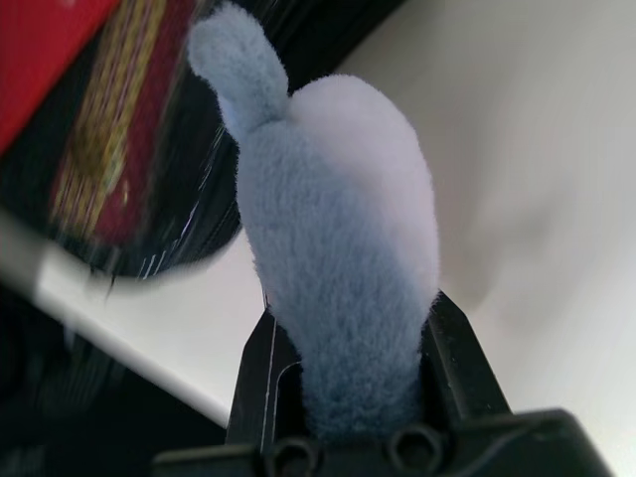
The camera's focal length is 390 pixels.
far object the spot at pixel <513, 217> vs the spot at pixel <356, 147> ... the spot at pixel <513, 217>
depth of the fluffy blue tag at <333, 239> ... 5.5cm
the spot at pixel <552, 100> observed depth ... 10.6cm
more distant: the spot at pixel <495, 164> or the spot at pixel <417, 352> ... the spot at pixel <495, 164>
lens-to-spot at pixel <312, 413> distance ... 6.1cm
